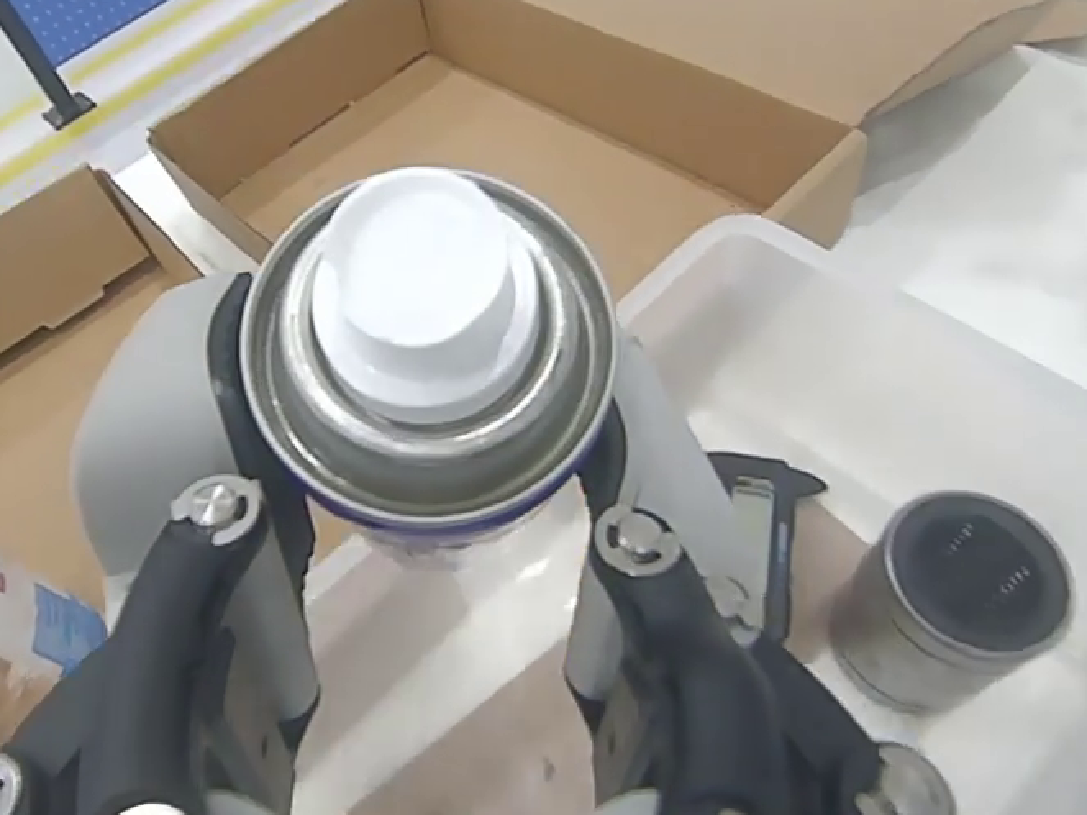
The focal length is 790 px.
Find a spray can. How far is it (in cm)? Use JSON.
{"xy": [427, 330], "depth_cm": 8.9}
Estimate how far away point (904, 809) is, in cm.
7.0
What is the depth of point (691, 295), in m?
0.286
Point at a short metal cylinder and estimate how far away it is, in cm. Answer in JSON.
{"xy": [959, 596], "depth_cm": 21.8}
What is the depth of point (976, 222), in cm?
37.9
